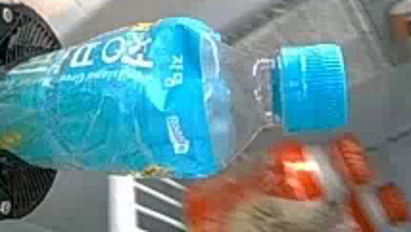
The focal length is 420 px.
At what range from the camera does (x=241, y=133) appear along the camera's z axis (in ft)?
0.481

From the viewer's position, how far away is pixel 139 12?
31.7 cm

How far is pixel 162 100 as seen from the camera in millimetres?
132

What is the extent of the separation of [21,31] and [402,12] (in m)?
0.313

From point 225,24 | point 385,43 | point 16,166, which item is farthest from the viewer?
point 385,43

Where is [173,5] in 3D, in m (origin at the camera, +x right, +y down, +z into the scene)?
(-0.025, -0.085, 0.317)

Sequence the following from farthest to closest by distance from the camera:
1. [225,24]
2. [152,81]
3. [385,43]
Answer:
[385,43] > [225,24] > [152,81]

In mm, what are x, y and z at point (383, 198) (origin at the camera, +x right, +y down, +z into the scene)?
(154, 72, 371)

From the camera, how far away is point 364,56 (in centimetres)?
39.5

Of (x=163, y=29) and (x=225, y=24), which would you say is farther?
(x=225, y=24)

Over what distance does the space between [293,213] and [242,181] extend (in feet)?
0.129

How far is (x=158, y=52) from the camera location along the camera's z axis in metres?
0.136

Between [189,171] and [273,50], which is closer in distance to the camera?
[189,171]

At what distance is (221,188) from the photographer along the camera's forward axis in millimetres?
296

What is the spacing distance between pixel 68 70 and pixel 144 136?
3.9cm

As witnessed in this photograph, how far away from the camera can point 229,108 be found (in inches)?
5.57

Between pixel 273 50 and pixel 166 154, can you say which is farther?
pixel 273 50

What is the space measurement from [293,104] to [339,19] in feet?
0.787

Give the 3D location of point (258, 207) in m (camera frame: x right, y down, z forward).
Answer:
(0.035, 0.061, 0.280)

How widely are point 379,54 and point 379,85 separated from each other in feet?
0.160

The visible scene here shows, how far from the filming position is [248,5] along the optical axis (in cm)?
32.7

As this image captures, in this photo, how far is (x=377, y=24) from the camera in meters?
0.364

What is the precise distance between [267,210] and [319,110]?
0.491 feet
